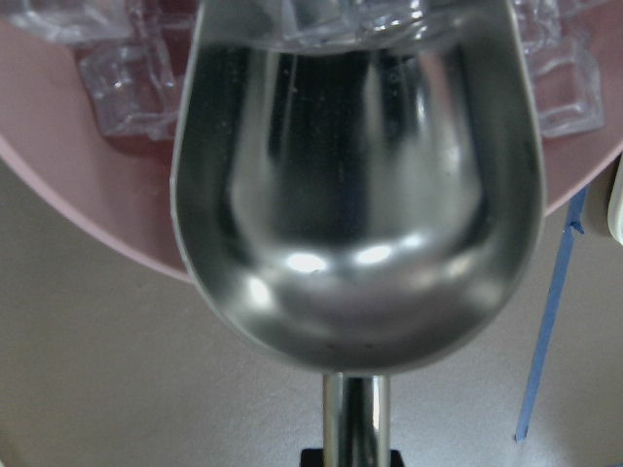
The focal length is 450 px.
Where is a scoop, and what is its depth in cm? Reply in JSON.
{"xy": [357, 187], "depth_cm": 12.9}
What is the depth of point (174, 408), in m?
0.270
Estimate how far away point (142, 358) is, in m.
0.250
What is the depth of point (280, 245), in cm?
12.4
